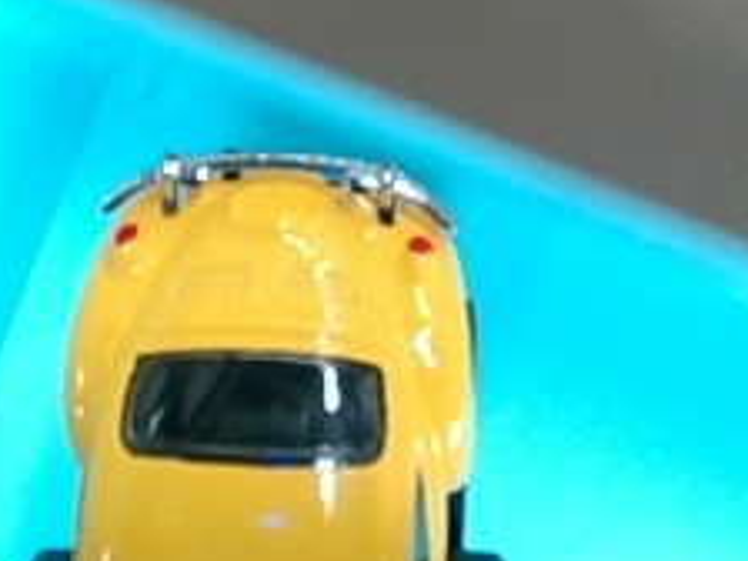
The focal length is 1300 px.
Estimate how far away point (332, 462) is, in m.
0.129
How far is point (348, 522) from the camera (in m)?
0.129
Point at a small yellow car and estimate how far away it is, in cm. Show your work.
Position in the image: (272, 439)
Edge pixels: (79, 553), (446, 557)
Apparent size = √((446 − 79)² + (557 − 553)²) = 367 px
Real size ≈ 3.8 cm
Distance from the camera = focal length × real size ÷ apparent size = 1300 × 3.8 ÷ 367 = 13.5 cm
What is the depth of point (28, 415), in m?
0.293
